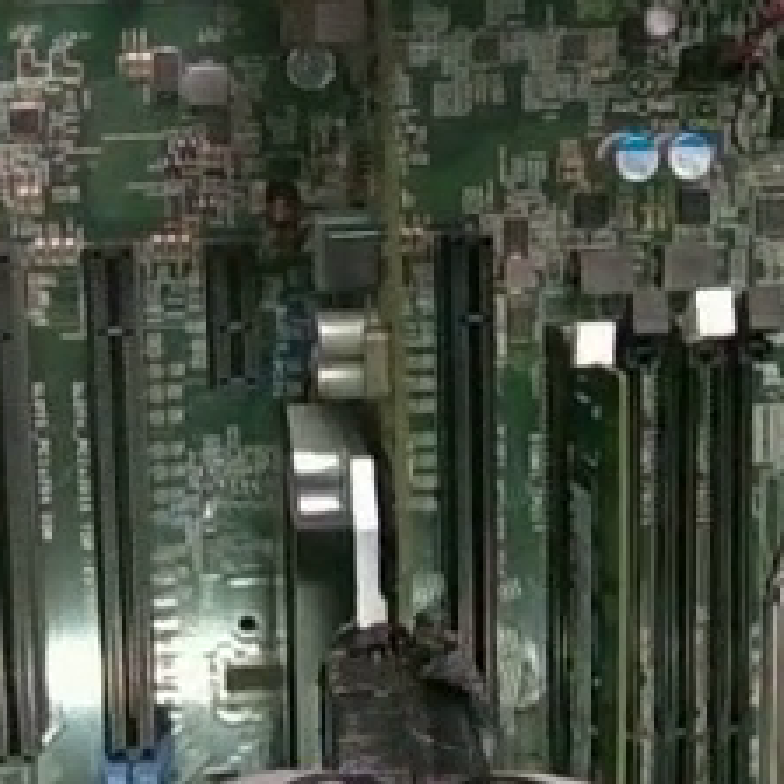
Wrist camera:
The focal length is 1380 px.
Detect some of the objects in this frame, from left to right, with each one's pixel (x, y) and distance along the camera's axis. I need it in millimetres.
1. black memory slot: [113, 281]; 238 mm
2. black memory slot: [463, 260]; 240 mm
3. blue silver capacitor: [635, 155]; 240 mm
4. blue silver capacitor: [691, 155]; 240 mm

